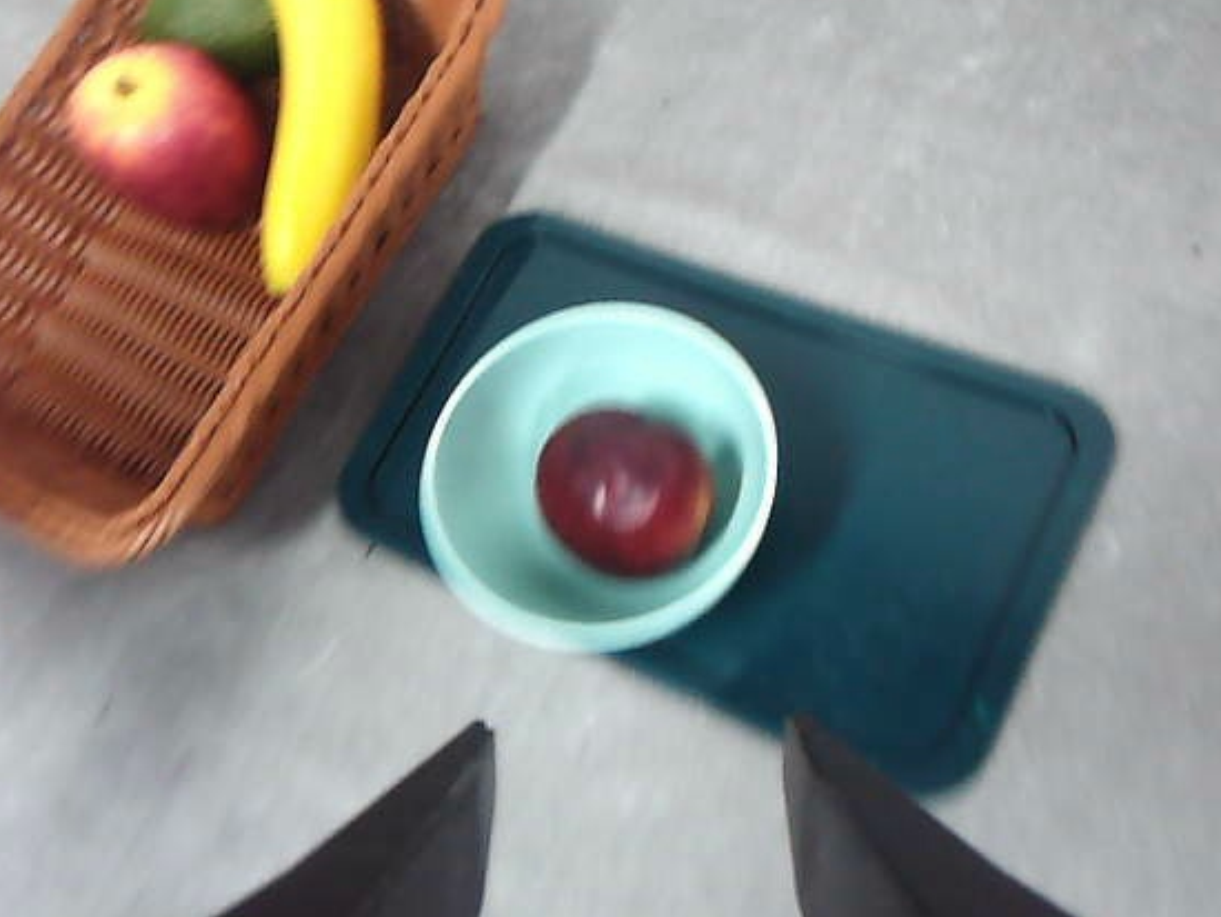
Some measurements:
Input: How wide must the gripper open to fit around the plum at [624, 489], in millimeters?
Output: 60 mm.
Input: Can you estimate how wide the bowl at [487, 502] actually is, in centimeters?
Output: 12.1 cm.
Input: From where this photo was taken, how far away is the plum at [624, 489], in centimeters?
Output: 32.6 cm.
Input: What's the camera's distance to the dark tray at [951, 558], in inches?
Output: 14.0 in.
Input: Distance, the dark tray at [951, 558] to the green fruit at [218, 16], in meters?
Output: 0.370 m.
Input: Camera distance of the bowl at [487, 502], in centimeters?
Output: 36.3 cm.
